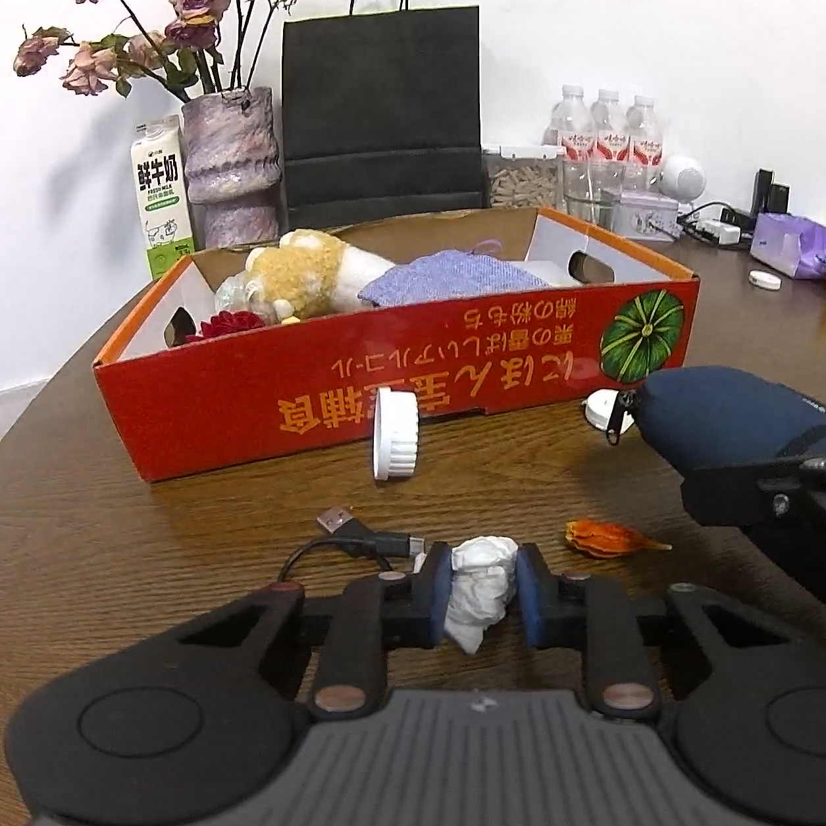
what depth is the orange dried flower at column 605, row 540 at
Give it in inches. Roughly is fine. Leave out the unit.
7
So how far away from us is the pouch at column 721, row 414 in this picture? Give it in inches. Roughly is fine. Leave out the unit.
6
Measure how far the pouch at column 721, row 414 and the brown bench at column 161, row 540 are from each other. Give it in inches. Roughly is fine. Leave out the unit.
9
Which is closer: the white paper ball at column 480, row 579, the brown bench at column 161, row 540?
white paper ball
How distant is the orange dried flower at column 605, row 540 from the white cap at column 395, row 438? Give it in inches. Roughly is fine. Leave out the unit.
4
